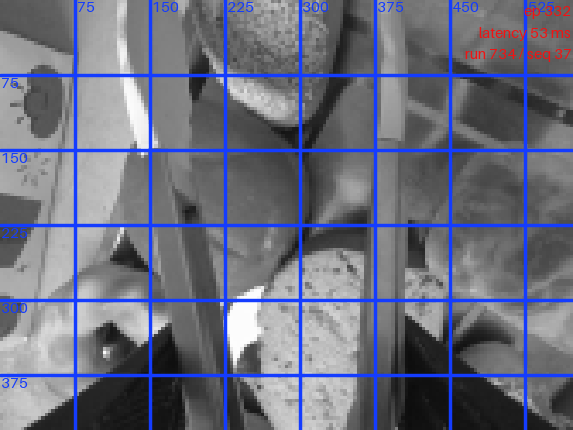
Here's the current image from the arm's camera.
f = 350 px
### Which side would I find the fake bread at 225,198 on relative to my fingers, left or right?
Left

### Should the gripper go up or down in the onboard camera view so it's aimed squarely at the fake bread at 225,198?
Up

